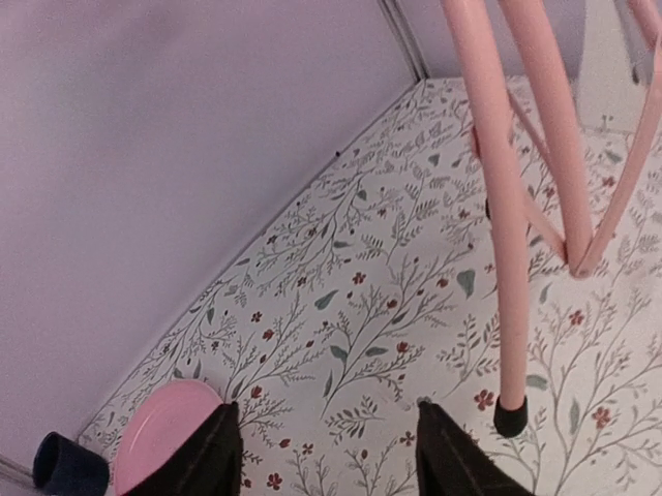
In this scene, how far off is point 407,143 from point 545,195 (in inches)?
10.34

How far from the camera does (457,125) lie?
51.9 centimetres

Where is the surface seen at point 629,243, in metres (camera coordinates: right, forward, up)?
(0.287, 0.251, 0.000)

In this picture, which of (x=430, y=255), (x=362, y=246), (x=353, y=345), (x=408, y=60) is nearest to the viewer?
(x=353, y=345)

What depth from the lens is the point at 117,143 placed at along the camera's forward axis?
1.414 ft

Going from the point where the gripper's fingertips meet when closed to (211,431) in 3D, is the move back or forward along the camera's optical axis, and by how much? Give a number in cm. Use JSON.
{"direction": "back", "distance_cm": 1.9}

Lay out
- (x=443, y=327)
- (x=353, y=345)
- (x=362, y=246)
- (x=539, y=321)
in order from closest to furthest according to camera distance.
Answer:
1. (x=539, y=321)
2. (x=443, y=327)
3. (x=353, y=345)
4. (x=362, y=246)

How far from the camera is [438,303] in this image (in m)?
0.327

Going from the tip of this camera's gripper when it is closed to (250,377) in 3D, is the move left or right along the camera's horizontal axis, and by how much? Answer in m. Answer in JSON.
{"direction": "left", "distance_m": 0.087}

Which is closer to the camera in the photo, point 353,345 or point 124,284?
point 353,345

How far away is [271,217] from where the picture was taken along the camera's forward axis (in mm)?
621

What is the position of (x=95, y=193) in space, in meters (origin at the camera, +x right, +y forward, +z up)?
(-0.332, 0.428, 0.071)

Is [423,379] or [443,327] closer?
[423,379]

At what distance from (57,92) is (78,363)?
0.414 metres

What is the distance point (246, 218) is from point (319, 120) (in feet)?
0.746

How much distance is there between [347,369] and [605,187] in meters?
0.342

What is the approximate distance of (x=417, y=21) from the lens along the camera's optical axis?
64.8 cm

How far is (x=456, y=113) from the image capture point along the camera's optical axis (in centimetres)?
54.7

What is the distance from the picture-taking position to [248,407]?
34.3 cm

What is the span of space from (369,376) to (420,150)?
356mm

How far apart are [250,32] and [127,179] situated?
30.9 cm

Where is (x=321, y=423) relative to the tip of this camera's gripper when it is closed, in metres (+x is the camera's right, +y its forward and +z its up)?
(-0.006, 0.201, -0.113)

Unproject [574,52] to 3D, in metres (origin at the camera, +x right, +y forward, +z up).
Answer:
(0.426, 0.444, 0.330)

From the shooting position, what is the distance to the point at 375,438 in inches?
10.32

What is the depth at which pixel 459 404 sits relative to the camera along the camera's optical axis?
0.249 meters

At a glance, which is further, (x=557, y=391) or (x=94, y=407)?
(x=94, y=407)

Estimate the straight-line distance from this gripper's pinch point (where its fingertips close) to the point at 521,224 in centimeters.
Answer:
9.1
